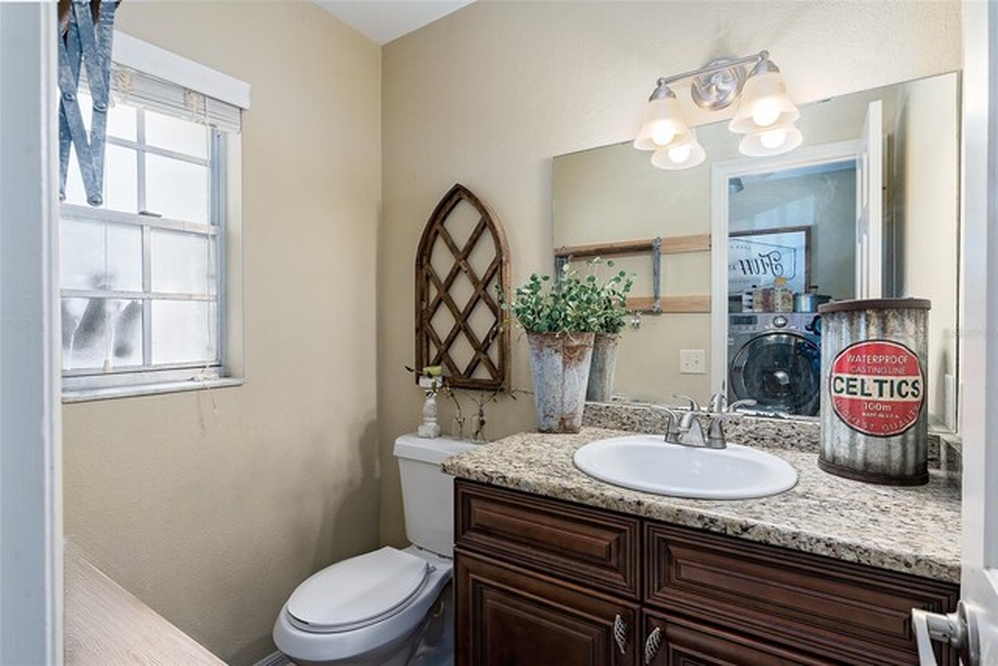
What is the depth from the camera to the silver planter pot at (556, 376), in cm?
159.2
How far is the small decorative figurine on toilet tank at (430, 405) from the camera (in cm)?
198.6
